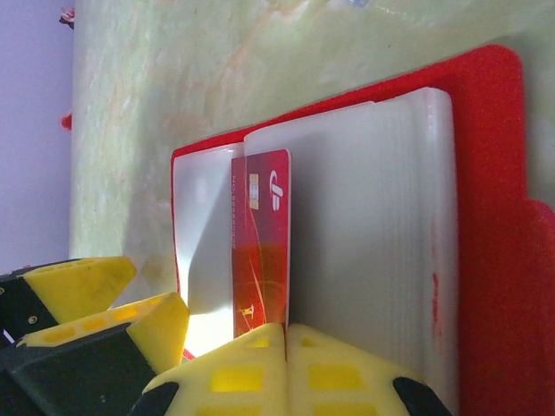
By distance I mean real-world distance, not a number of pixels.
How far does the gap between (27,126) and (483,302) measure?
673 mm

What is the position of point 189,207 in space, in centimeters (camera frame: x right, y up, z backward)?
(-4.2, 0.0, -16.5)

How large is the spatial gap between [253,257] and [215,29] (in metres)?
0.112

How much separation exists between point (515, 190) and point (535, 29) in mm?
30

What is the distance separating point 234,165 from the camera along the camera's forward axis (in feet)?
0.428

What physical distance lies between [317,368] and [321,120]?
6.4cm

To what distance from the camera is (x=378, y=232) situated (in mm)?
85

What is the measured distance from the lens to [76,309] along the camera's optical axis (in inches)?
8.95

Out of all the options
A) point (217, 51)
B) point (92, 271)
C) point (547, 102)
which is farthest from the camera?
point (92, 271)

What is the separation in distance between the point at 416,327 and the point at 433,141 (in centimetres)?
4.1

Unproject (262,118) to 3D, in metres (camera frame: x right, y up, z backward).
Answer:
(-0.006, 0.034, -0.132)

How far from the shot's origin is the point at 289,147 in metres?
0.109

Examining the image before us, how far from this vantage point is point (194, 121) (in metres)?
0.179

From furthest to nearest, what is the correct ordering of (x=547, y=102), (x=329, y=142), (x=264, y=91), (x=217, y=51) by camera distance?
(x=217, y=51) > (x=264, y=91) > (x=329, y=142) > (x=547, y=102)

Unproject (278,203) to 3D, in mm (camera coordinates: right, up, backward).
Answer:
(0, 1, -103)

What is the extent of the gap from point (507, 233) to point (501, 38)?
0.127 ft

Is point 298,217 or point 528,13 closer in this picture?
point 528,13

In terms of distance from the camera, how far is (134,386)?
0.131m

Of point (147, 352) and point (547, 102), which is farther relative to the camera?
point (147, 352)

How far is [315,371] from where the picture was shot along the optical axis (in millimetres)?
70

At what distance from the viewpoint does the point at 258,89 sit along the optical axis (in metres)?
0.134

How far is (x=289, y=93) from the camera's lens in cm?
12.0

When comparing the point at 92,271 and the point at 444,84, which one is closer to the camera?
the point at 444,84
